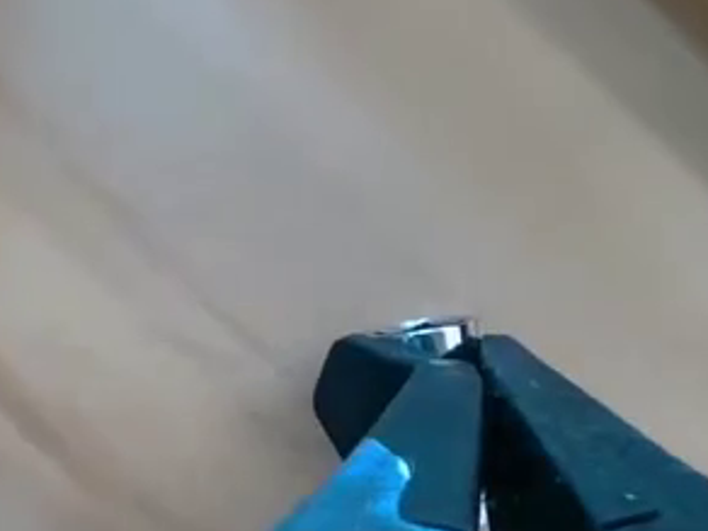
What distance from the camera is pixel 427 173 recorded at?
10.5 centimetres

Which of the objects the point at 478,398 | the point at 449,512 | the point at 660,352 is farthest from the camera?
the point at 660,352

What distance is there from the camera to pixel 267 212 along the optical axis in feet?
0.349

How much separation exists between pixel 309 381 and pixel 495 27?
0.054 m

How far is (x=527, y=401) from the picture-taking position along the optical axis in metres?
0.082

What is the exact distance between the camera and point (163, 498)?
0.109m

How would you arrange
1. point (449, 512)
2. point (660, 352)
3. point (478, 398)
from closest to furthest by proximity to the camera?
point (449, 512) < point (478, 398) < point (660, 352)

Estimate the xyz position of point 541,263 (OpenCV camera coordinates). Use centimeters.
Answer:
(2.5, 0.0, 10.4)

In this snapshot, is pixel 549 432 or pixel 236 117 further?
pixel 236 117

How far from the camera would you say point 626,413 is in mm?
104

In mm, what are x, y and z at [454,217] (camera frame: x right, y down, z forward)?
(14, -7, 105)

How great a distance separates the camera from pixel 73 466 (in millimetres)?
110

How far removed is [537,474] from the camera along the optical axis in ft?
0.235

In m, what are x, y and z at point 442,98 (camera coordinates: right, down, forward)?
(0.012, -0.022, 0.104)

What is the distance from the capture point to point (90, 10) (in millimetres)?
107

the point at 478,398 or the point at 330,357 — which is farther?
the point at 330,357

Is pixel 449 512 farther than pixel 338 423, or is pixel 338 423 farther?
pixel 338 423

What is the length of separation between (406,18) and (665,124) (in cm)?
3.8

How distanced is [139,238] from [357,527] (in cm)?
6.1

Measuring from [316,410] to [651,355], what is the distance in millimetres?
46

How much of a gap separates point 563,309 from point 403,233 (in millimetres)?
24

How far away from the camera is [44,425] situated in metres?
0.110

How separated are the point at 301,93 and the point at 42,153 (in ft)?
0.119
